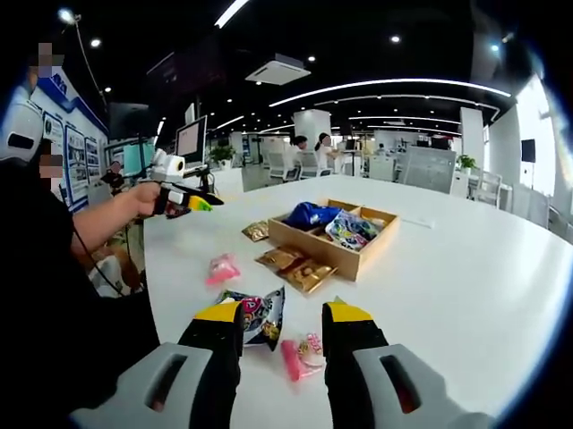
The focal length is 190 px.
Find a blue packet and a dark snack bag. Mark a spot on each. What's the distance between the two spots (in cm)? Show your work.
Blue packet: at (307, 216), depth ≈ 30.3 cm
Dark snack bag: at (263, 312), depth ≈ 17.7 cm
Offset in the image plane ≈ 11.6 cm
Depth offset = 30.3 - 17.7 = 12.6 cm
Distance = √(offset in the image plane² + depth offset²) = √(11.6² + 12.6²) = 17.1 cm
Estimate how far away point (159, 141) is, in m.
4.68
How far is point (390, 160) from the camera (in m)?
4.46
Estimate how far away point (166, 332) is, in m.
0.16
